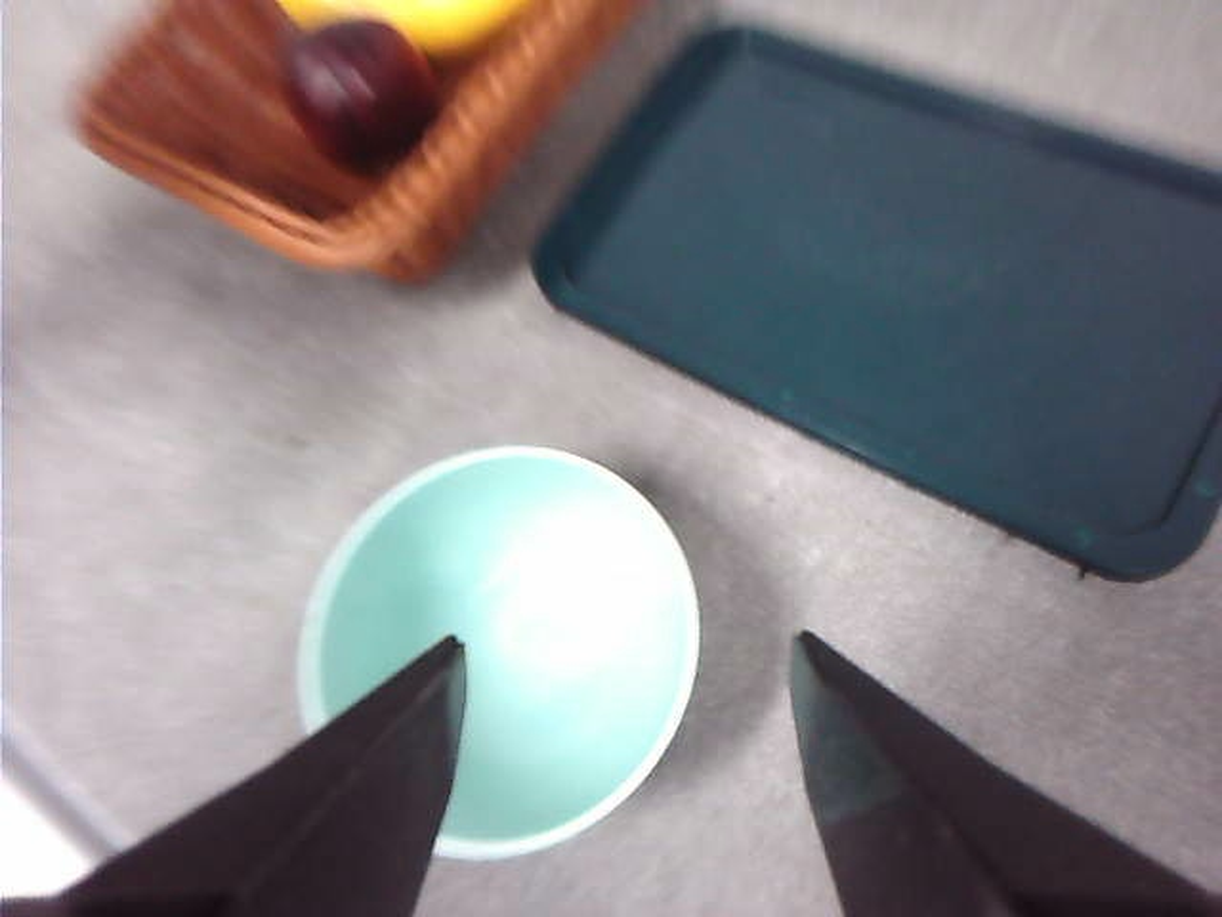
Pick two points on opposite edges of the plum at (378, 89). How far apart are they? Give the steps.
Actual span ≈ 6.2 cm
Opposite edges: (296, 112), (434, 75)
Apparent span = √((434 − 296)² + (112 − 75)²) = 143 px
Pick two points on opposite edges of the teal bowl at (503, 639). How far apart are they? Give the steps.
Actual span ≈ 11.6 cm
Opposite edges: (367, 512), (645, 774)
Apparent span = √((645 − 367)² + (774 − 512)²) = 382 px
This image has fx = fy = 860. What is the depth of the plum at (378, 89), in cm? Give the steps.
Distance = focal length × actual span / apparent span = 860 × 6.2 / 143 = 37.3 cm
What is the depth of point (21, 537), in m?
0.371
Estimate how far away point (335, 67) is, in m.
0.351
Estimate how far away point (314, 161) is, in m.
0.413
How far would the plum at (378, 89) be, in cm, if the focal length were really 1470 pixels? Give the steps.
Distance = focal length × actual span / apparent span = 1470 × 6.2 / 143 = 63.7 cm
